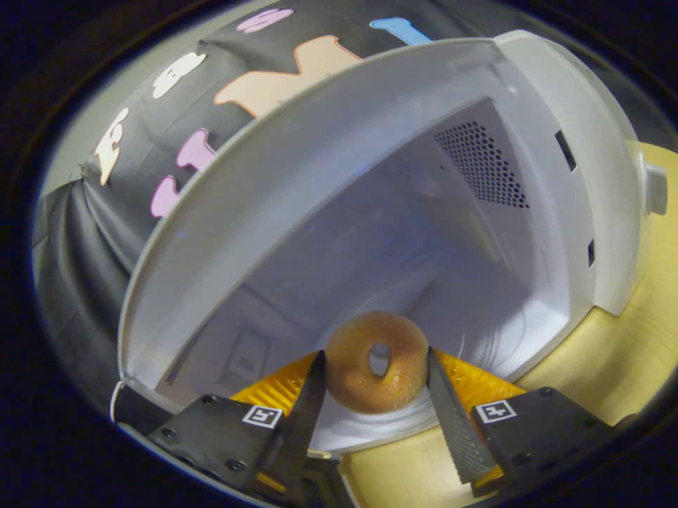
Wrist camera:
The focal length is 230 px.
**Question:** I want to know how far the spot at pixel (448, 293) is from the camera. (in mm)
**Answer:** 239

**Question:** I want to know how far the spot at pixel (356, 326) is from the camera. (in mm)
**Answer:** 127

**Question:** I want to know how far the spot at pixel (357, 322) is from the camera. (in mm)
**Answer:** 130

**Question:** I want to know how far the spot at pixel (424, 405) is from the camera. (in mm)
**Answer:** 160

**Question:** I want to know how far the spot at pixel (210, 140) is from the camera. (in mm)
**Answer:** 455

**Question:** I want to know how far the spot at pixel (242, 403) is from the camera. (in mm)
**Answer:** 66

